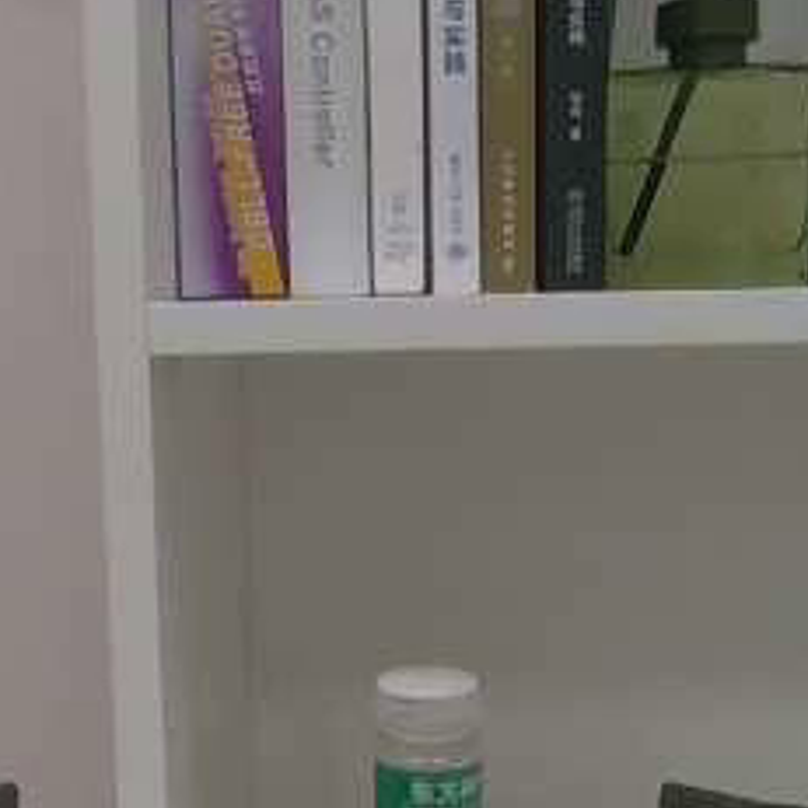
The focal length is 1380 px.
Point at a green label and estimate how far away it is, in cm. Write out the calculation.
Position in the image: (431, 806)
Endpoints: (376, 802), (480, 802)
Span in pixels = 480 - 376 = 104 px
Actual span ~ 3.8 cm
Distance from the camera = focal length * actual span / span in pixels = 1380 * 3.8 / 104 = 50.4 cm
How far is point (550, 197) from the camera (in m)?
0.50
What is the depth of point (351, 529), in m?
0.71
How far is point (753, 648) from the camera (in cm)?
70.1
